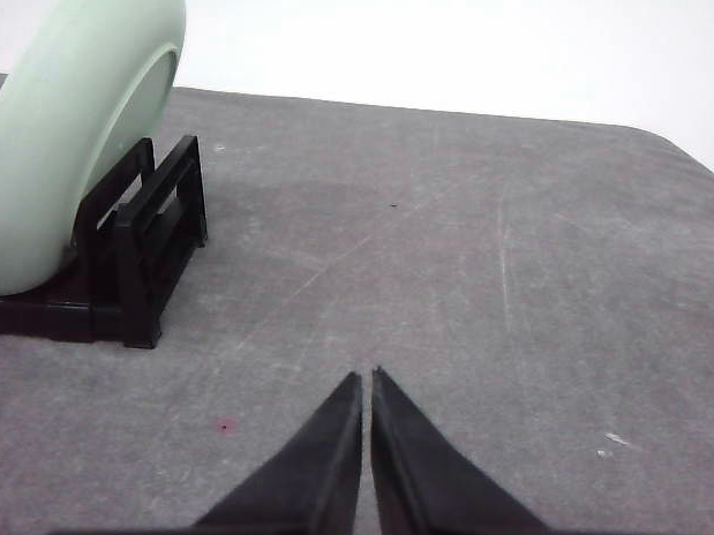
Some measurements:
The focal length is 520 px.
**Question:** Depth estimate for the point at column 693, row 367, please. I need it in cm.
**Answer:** 31.2 cm

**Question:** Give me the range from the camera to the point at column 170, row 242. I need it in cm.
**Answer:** 32.2 cm

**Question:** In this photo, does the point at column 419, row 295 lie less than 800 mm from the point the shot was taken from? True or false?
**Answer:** true

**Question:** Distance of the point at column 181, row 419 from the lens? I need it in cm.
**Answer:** 25.2 cm

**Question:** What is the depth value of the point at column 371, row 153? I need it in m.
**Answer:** 0.555 m

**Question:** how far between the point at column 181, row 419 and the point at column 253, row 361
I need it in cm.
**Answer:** 4.9 cm

